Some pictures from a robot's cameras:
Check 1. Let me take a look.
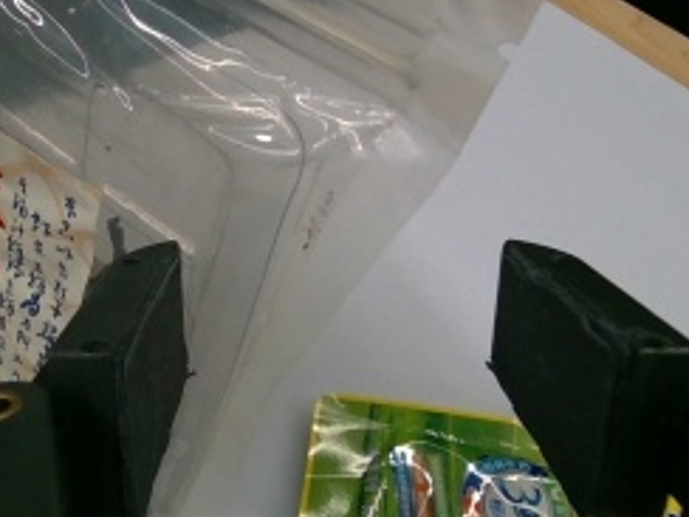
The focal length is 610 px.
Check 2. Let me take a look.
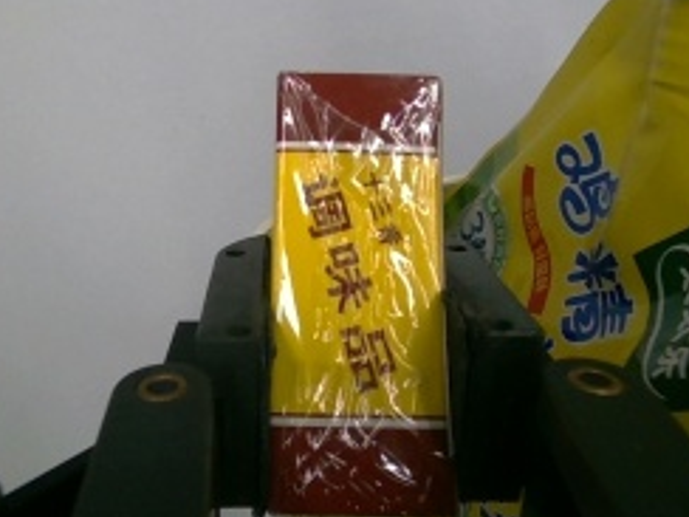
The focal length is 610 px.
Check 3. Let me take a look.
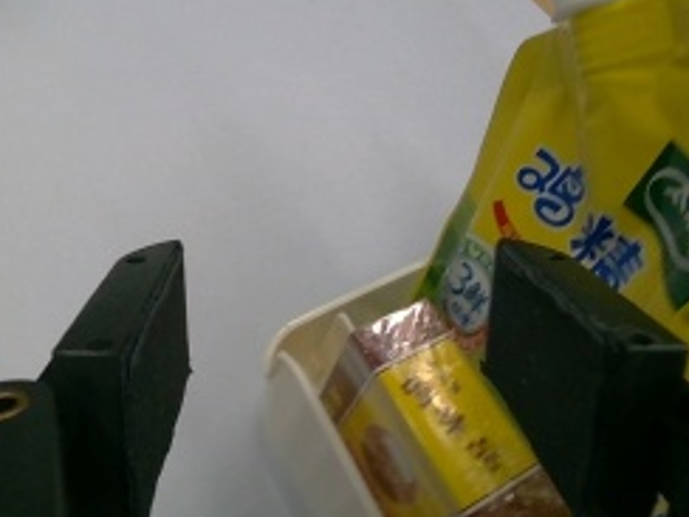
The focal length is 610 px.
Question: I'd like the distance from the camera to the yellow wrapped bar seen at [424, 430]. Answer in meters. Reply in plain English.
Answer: It's about 0.159 m away.

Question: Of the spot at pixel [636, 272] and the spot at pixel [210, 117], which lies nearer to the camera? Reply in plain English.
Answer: The spot at pixel [636, 272] is nearer.

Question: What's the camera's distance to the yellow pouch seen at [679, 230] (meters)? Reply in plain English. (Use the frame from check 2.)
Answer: 0.111 m.

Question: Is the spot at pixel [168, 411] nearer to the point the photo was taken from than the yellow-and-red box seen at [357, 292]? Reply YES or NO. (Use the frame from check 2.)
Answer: YES.

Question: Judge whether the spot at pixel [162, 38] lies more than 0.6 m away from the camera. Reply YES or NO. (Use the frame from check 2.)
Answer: NO.

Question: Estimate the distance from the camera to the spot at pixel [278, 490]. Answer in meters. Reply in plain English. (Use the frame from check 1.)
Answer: Roughly 0.247 m.

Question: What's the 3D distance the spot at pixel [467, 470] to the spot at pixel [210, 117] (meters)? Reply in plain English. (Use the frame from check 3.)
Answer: About 0.254 m apart.

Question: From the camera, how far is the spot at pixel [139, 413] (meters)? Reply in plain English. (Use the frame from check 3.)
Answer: It's about 0.073 m away.

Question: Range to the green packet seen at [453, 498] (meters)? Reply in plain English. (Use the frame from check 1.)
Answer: The depth is 0.231 m.

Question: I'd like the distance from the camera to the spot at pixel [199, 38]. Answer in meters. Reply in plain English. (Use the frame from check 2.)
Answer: Roughly 0.279 m.

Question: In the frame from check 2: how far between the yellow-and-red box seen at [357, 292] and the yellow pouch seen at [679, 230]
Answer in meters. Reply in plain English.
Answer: Around 0.060 m, point to point.

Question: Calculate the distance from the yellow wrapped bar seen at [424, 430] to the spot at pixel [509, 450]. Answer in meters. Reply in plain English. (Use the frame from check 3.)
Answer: approx 0.021 m

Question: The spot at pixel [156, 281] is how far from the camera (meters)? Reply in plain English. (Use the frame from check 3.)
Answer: It's 0.087 m away.

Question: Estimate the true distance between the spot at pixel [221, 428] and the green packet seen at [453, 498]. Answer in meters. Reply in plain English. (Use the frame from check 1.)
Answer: About 0.097 m.

